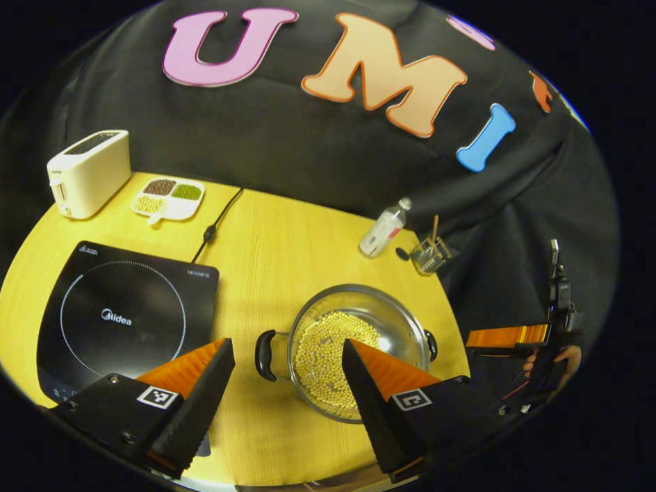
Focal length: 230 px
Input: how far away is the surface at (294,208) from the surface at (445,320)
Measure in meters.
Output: 0.539 m
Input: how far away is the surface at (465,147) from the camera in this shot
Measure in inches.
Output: 19.7 in
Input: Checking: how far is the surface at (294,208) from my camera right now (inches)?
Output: 22.7 in
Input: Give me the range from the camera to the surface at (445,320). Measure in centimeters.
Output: 51.6 cm
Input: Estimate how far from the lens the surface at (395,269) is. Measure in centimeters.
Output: 57.8 cm
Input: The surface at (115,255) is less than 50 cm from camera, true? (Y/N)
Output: Y
